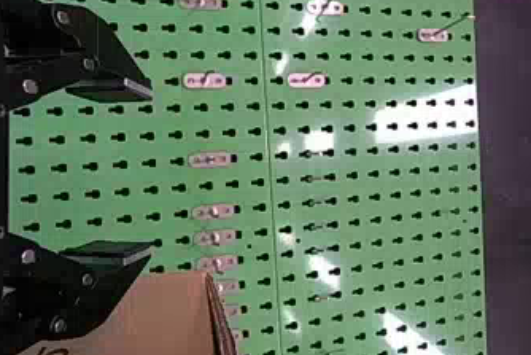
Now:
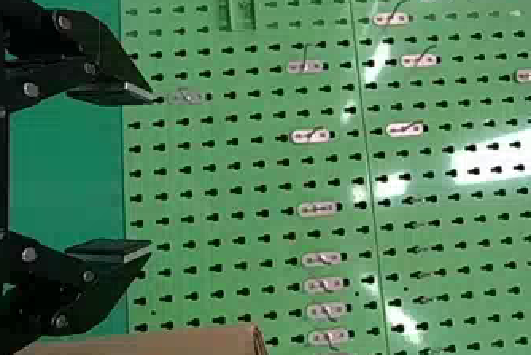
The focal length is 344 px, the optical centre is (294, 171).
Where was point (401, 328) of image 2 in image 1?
[292, 277]
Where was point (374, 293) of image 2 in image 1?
[267, 245]
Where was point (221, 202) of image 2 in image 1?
[100, 149]
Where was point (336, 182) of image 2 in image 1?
[231, 132]
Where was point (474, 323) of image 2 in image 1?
[360, 271]
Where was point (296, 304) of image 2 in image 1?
[185, 258]
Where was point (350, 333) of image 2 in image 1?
[241, 284]
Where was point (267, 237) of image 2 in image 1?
[155, 189]
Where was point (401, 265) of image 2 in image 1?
[295, 217]
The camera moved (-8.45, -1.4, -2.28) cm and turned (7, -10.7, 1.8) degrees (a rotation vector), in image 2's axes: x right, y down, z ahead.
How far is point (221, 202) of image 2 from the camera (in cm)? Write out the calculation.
Match in image 1: (100, 149)
Lens distortion: small
Without the rotation = (100, 149) rotated by (-7, 10.7, -1.8) degrees = (177, 196)
Parallax in x = 177 - 221 = -44 px
Pixels from centre = 177 - 294 = -117 px
Depth = (focal length * move right - pixels from centre * move ahead) / parallax = (344 * (-8.45) - (-117) * (-2.28)) / (-44) = (-2906.8 - 266.76) / (-44) = -3173.56 / (-44) = 72.1 cm
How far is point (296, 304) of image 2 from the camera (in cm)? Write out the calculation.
Match in image 1: (185, 258)
Lens distortion: small
Without the rotation = (185, 258) rotated by (-7, 10.7, -1.8) degrees = (253, 302)
Parallax in x = 253 - 296 = -43 px
Pixels from centre = 253 - 294 = -41 px
Depth = (focal length * move right - pixels from centre * move ahead) / parallax = (344 * (-8.45) - (-41) * (-2.28)) / (-43) = (-2906.8 - 93.48) / (-43) = -3000.28 / (-43) = 69.8 cm
